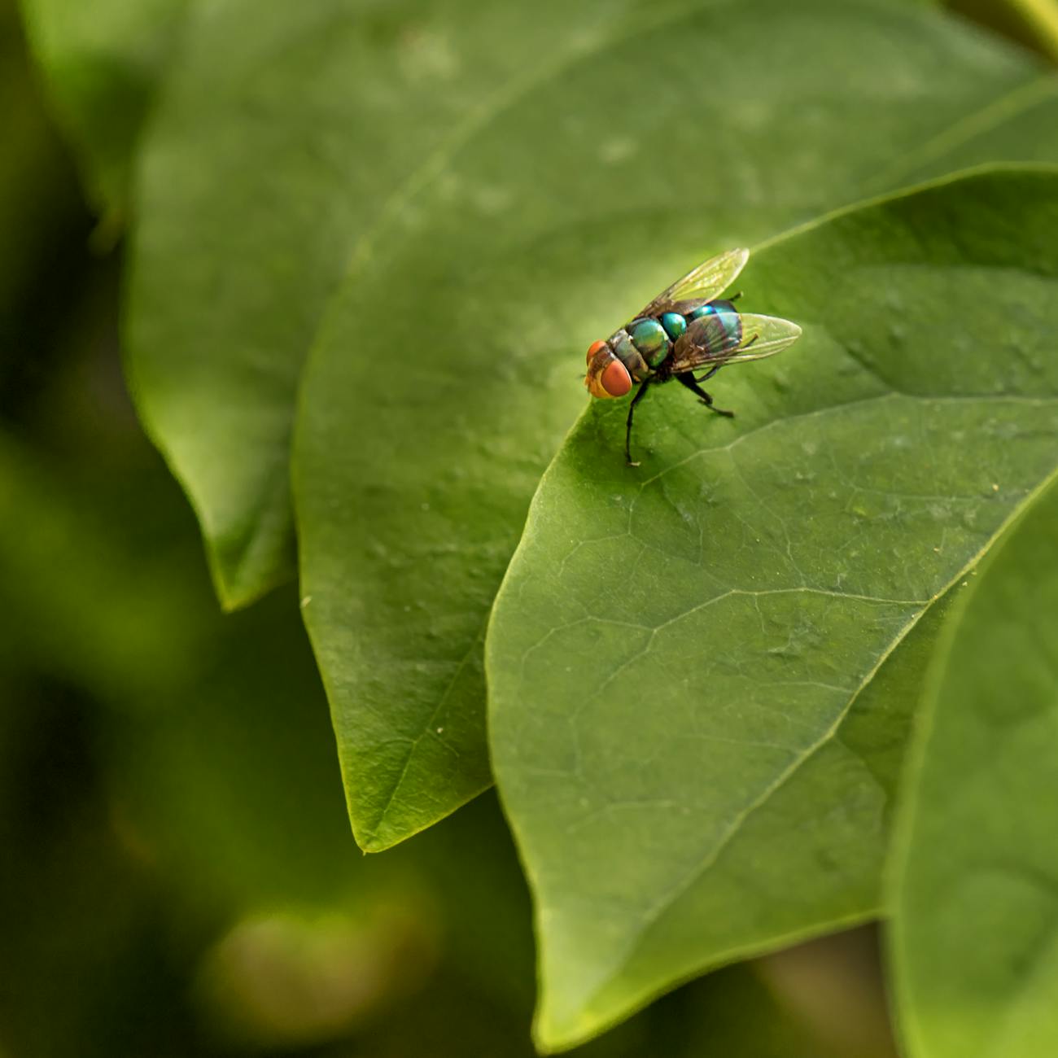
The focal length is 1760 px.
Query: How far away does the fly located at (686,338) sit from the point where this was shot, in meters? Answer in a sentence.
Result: From the lens, the fly located at (686,338) is about 0.101 meters away.
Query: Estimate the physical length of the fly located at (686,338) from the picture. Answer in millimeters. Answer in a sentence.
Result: Lengthwise, the fly located at (686,338) comes in at around 12 millimeters.
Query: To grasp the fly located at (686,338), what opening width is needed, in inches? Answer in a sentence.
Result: Edge to edge, the fly located at (686,338) spans 0.3 inches.
